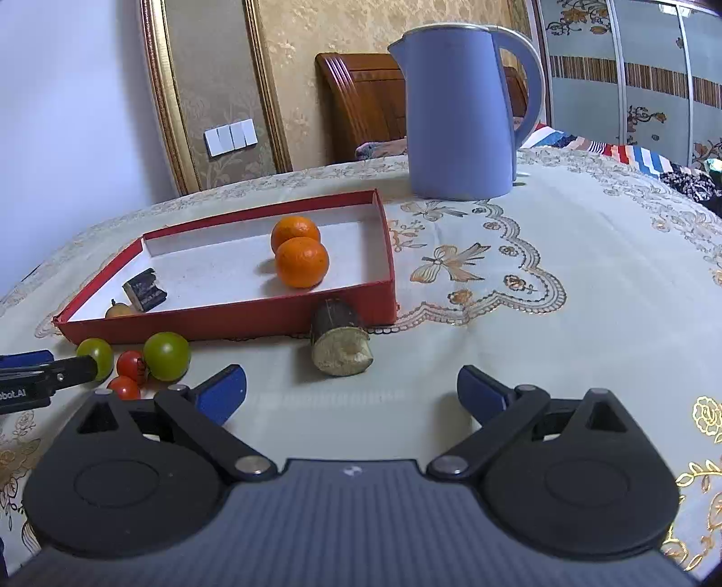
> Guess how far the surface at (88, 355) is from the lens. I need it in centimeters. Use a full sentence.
Measured from the camera, the surface at (88, 355) is 19.3 cm away.
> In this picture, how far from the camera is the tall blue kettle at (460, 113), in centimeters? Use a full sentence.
The tall blue kettle at (460, 113) appears at a camera distance of 35.8 cm.
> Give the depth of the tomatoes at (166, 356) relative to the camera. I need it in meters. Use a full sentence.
The tomatoes at (166, 356) lies at roughly 0.193 m from the camera.
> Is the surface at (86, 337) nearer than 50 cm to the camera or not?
yes
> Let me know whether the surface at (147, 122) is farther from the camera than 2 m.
no
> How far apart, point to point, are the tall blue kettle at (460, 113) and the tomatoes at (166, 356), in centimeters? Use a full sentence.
The distance of the tall blue kettle at (460, 113) from the tomatoes at (166, 356) is about 39.7 cm.
